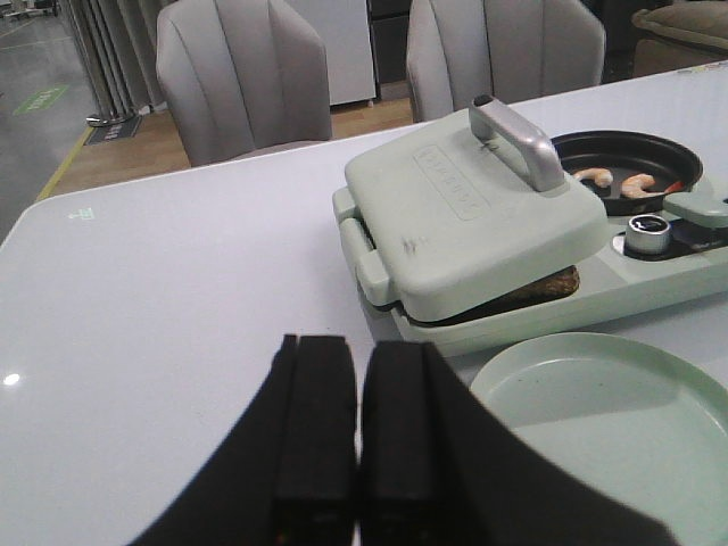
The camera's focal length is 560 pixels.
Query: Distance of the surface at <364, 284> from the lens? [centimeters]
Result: 44.6 centimeters
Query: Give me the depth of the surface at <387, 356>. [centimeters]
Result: 10.5 centimeters
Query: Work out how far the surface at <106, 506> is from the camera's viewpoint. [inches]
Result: 15.2 inches
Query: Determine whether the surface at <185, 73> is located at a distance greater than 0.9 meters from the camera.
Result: Yes
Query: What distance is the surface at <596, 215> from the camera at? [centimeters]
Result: 39.6 centimeters
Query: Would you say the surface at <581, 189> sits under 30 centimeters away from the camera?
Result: No
